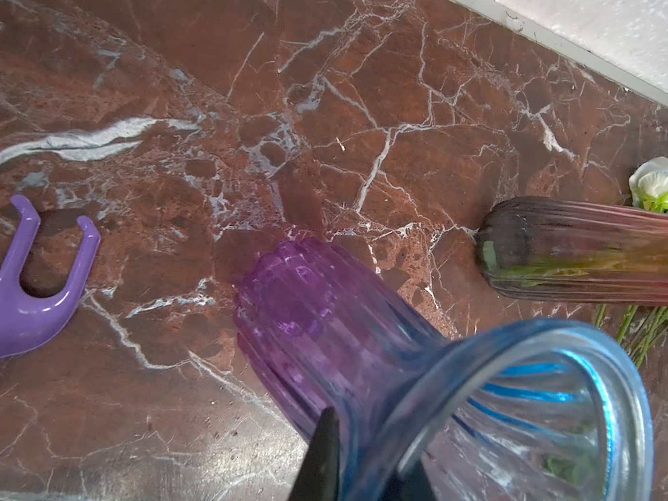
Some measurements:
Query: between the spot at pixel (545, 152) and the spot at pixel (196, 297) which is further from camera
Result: spot at pixel (545, 152)
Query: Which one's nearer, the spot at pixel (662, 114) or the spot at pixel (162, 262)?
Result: spot at pixel (162, 262)
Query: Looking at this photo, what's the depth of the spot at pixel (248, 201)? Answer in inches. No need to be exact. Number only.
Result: 10
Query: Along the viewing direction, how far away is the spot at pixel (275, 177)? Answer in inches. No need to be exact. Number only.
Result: 10
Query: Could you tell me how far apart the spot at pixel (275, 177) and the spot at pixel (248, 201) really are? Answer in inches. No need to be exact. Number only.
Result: 1
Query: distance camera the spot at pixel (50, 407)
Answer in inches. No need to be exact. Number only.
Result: 9
